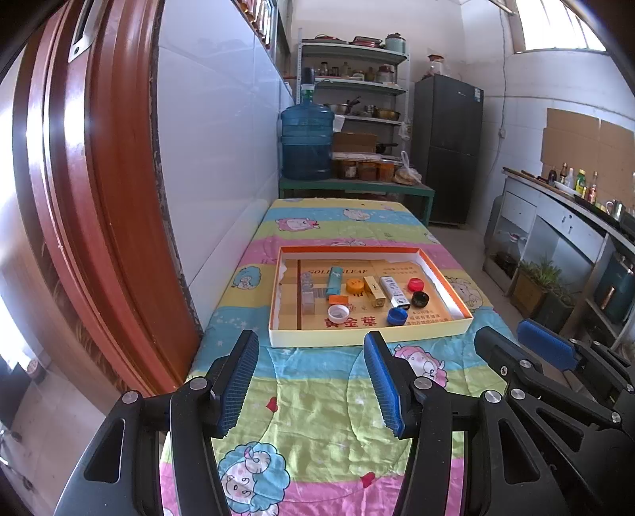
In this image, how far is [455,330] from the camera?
0.32 m

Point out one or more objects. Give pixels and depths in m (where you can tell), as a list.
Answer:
- clear block (307, 292)
- white box (393, 292): 0.392 m
- teal box (334, 280): 0.415 m
- shallow cardboard box lid (357, 338): 0.304 m

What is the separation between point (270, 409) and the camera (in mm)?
236

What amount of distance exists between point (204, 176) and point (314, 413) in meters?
0.34

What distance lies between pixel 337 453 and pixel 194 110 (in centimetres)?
43.7

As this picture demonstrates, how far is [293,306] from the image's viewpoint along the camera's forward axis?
37.9 cm

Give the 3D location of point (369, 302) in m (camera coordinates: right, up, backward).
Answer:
(0.092, -0.049, -0.390)

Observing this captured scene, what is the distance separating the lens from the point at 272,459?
185 millimetres

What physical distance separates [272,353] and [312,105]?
1.13 meters

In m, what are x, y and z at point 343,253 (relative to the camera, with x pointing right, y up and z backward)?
(0.063, 0.037, -0.495)

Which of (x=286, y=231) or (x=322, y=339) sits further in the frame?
(x=286, y=231)

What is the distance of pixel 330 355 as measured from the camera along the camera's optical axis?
0.986 ft

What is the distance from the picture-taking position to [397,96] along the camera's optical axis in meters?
1.86

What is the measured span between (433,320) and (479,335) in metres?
0.25

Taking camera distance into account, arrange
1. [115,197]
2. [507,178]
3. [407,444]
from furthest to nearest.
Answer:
1. [507,178]
2. [407,444]
3. [115,197]

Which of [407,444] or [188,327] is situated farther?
[188,327]

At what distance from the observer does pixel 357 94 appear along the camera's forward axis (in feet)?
6.34

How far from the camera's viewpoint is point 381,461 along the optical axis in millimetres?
182
